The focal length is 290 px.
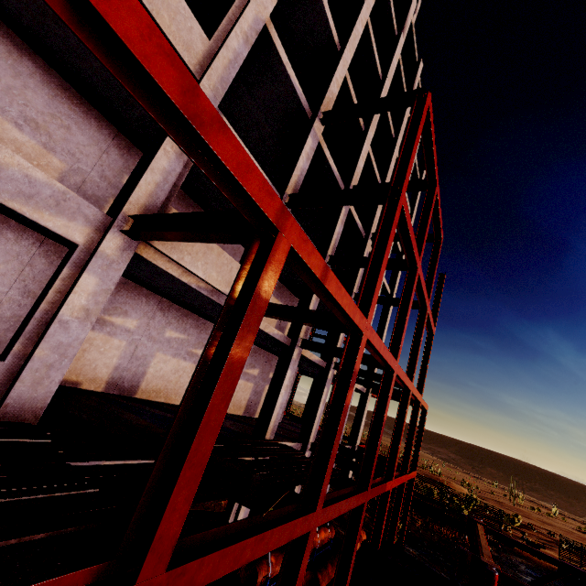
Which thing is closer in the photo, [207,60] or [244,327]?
[244,327]

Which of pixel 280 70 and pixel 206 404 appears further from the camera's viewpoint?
pixel 280 70

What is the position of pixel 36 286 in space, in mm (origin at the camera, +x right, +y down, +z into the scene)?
(-7054, -189, 8047)

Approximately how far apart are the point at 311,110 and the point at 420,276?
7833mm

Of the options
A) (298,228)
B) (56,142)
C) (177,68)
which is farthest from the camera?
(56,142)

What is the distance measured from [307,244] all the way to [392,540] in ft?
55.7

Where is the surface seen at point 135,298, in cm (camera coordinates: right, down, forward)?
(-559, 18, 1037)

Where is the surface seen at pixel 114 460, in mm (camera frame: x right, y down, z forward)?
(-2795, 2622, 4598)

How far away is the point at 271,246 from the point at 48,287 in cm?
436

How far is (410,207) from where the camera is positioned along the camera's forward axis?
1044 inches

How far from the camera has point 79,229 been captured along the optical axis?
17.5 feet

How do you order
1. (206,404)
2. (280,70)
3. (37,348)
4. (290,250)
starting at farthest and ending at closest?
1. (280,70)
2. (37,348)
3. (290,250)
4. (206,404)

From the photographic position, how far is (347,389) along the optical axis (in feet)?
21.5

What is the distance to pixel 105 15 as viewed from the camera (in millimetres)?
1862

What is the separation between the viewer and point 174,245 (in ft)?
22.8

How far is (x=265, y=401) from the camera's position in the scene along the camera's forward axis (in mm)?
11461

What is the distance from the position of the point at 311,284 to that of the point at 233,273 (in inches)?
161

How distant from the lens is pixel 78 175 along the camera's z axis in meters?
8.55

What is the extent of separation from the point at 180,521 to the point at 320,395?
1239 cm

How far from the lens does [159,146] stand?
6270 mm

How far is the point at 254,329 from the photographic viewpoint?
3459 mm

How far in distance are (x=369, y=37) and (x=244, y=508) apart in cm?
2201

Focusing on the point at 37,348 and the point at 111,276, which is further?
the point at 111,276
